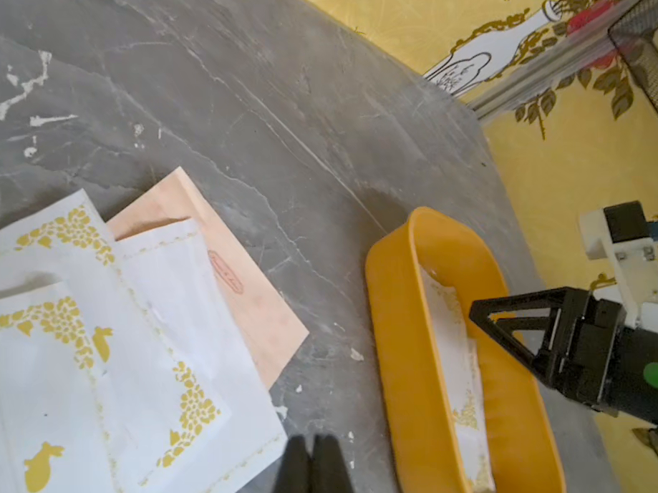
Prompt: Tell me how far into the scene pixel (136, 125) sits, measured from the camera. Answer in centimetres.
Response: 31.6 centimetres or so.

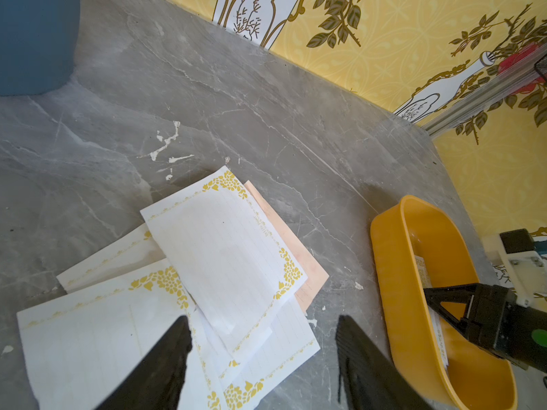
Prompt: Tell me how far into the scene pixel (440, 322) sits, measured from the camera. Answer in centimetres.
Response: 35.9 centimetres or so.

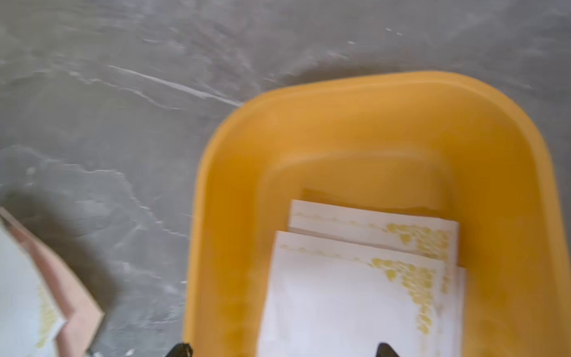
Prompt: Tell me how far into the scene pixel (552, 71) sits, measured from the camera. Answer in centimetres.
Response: 19.9 centimetres or so.

